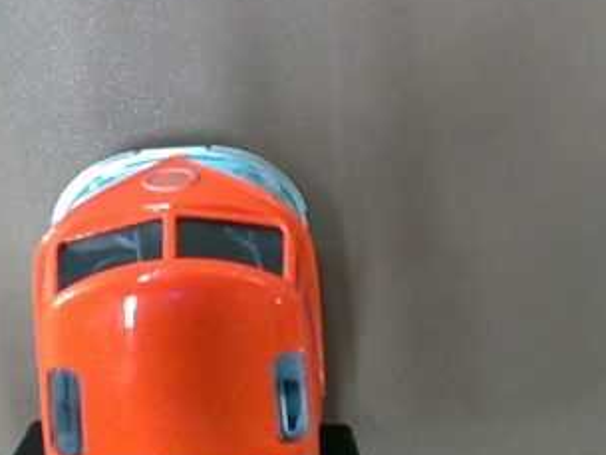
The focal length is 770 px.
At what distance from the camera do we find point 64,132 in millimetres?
153

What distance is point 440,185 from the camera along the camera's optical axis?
15.9cm

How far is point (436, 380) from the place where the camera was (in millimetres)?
169

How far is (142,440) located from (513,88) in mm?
97

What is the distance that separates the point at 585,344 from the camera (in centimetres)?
16.9

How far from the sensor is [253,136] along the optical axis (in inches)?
6.11

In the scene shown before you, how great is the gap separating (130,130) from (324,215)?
4.4 centimetres

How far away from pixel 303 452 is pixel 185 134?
0.216ft

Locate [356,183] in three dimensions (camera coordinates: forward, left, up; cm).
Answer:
(15.9, -1.1, 0.9)

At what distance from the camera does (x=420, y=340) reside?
0.167m

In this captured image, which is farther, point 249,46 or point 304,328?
point 249,46

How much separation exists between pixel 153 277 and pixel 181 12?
0.197 feet

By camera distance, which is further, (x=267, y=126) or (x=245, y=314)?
(x=267, y=126)

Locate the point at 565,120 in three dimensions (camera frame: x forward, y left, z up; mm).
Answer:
(158, -52, 22)

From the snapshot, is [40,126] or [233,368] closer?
[233,368]

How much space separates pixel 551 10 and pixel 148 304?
0.320 feet

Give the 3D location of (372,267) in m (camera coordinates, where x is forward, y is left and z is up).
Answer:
(0.163, -0.014, -0.008)

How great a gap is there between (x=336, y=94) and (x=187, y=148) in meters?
0.032

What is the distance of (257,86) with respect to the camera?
15.3 centimetres

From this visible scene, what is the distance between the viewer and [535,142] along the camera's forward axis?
15.8cm

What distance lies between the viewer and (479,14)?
152mm
